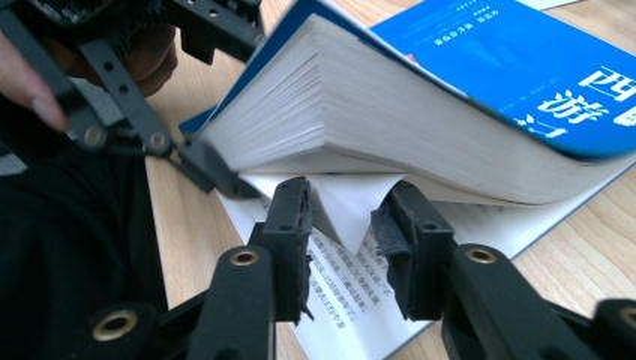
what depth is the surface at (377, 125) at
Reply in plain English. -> Around 9.1 cm.
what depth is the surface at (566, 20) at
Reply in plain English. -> Around 25.8 cm.
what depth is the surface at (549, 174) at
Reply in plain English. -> Around 16.0 cm.
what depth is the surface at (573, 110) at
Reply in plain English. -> Around 17.6 cm.
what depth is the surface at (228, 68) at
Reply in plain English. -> Around 26.8 cm.
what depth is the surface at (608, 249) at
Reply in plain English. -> Around 16.4 cm.
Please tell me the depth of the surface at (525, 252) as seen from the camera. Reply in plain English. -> Around 16.7 cm.
